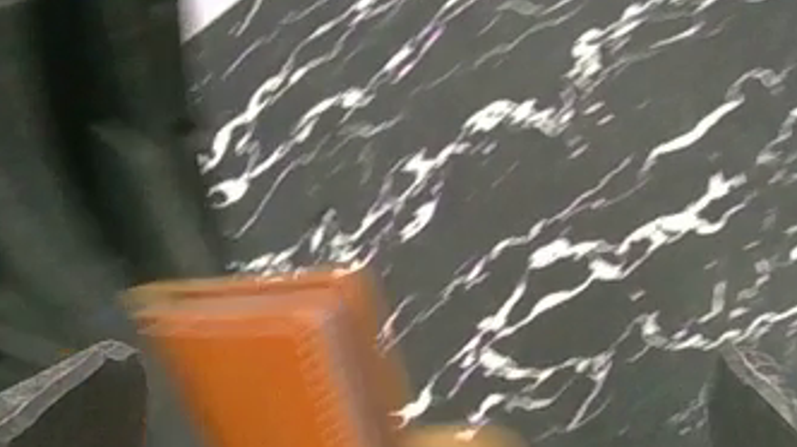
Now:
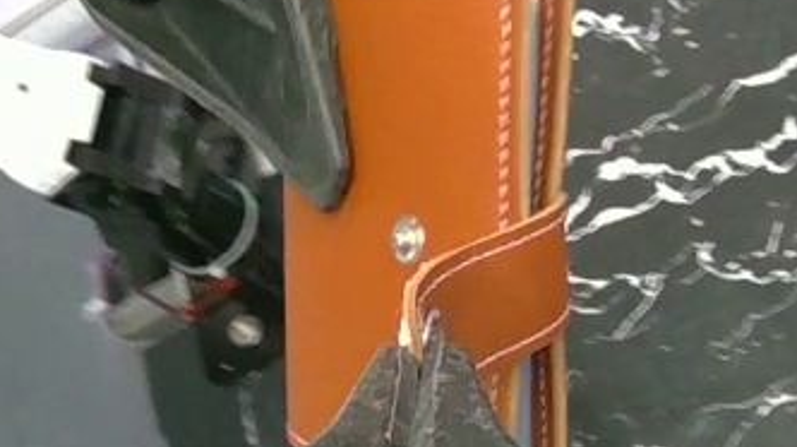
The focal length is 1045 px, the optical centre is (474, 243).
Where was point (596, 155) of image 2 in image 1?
[526, 242]
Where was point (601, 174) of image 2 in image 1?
[533, 262]
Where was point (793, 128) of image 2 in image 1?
[719, 186]
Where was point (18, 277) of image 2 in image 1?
out of view
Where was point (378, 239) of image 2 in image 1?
moved
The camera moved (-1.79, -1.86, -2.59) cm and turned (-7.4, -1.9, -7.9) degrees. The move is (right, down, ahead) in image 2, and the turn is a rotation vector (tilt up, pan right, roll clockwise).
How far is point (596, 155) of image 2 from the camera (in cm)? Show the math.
In image 1: (526, 242)
Lens distortion: small
With the camera's turn undone = (526, 242) rotated by (7.4, 1.9, 7.9) degrees = (570, 116)
Shift in y = 116 − 155 = -39 px
Pixels from centre = 116 − 243 = -127 px
Depth = (focal length × move down − pixels from centre × move ahead) ÷ shift = (1045 × (-1.86) − (-127) × (-2.59)) ÷ (-39) = (-1943.7 − 328.93) ÷ (-39) = -2272.63 ÷ (-39) = 58.3 cm
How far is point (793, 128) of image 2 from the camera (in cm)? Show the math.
In image 1: (719, 186)
Lens distortion: small
With the camera's turn undone = (719, 186) rotated by (7.4, 1.9, 7.9) degrees = (774, 86)
Shift in y = 86 − 128 = -42 px
Pixels from centre = 86 − 243 = -157 px
Depth = (focal length × move down − pixels from centre × move ahead) ÷ shift = (1045 × (-1.86) − (-157) × (-2.59)) ÷ (-42) = (-1943.7 − 406.63) ÷ (-42) = -2350.33 ÷ (-42) = 56.0 cm
